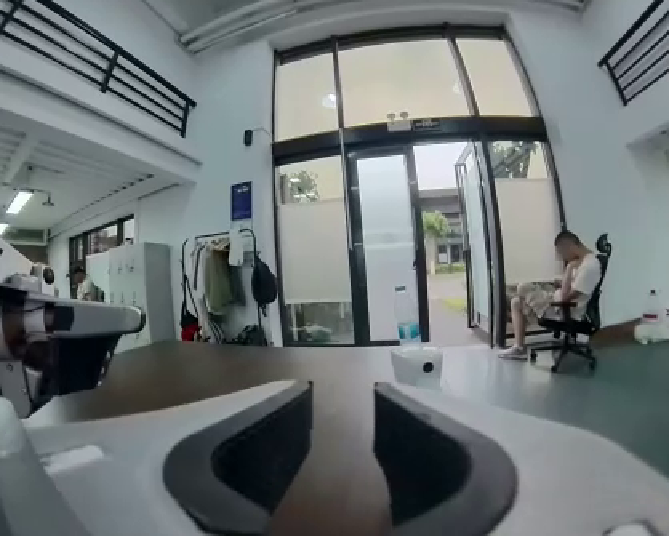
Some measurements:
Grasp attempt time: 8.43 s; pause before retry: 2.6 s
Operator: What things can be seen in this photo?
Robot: A table, a bottle, a small white object, glass doors, a rack of clothes, lockers, a person on a chair and black railings are in view.
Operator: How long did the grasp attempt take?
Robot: 8.43 s
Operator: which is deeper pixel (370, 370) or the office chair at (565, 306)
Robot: the office chair at (565, 306)
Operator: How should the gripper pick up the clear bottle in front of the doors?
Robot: Close the jaws gently around its sides and keep it upright so it doesn't get crushed or tip over.
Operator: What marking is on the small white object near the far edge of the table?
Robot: A dark round spot
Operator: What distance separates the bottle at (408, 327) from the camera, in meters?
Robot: 0.68 metres
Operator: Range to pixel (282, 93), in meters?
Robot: 2.85 metres
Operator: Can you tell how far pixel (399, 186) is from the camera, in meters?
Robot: 2.58 metres
